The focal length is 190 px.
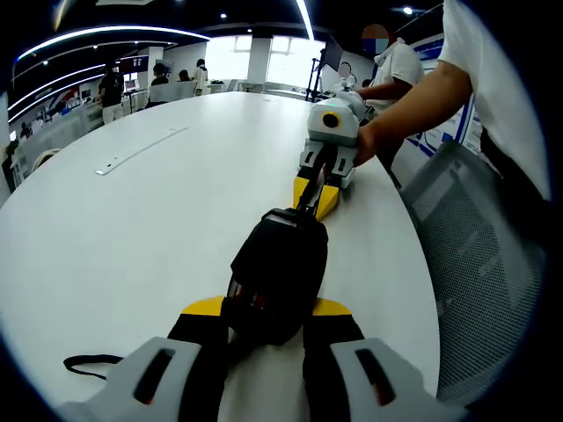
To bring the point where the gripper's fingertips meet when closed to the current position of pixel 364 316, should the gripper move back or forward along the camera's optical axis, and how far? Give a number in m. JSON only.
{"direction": "forward", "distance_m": 0.024}

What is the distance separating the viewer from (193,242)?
17.7 cm

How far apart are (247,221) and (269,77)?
5989mm

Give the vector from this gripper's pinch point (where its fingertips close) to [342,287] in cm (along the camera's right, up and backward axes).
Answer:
(6.3, -1.2, -4.7)

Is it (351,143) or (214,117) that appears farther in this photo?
(214,117)

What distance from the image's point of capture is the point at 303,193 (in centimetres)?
23.2

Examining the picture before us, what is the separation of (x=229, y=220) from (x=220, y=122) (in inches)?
17.64

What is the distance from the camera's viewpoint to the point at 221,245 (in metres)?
0.180

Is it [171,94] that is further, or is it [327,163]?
[171,94]

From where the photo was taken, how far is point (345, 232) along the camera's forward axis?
22.2 cm

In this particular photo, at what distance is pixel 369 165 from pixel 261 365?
19.07 inches

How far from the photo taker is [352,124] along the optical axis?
220 millimetres

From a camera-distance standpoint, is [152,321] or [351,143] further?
[351,143]

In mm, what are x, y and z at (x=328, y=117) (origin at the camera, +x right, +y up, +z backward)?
(75, 135, -224)

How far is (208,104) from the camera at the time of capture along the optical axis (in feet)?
2.606

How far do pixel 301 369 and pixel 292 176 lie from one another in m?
0.276

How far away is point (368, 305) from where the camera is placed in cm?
14.8

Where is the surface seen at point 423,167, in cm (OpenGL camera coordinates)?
(33.5, 10.7, -30.6)

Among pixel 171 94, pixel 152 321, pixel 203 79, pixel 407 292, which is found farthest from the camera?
pixel 203 79

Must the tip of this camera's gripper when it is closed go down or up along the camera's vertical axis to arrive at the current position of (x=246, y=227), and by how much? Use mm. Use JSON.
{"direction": "up", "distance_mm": 45}

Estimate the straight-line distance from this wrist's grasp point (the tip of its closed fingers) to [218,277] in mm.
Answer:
65

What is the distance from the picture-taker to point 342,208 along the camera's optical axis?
0.261 metres

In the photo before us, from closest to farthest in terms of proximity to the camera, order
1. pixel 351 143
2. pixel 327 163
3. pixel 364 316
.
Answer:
1. pixel 364 316
2. pixel 351 143
3. pixel 327 163

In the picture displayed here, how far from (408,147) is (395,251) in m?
2.543

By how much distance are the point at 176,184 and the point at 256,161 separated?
5.96 inches

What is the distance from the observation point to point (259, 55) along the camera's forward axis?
13.344ft

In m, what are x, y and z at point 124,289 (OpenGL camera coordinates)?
(-0.137, -0.068, -0.118)
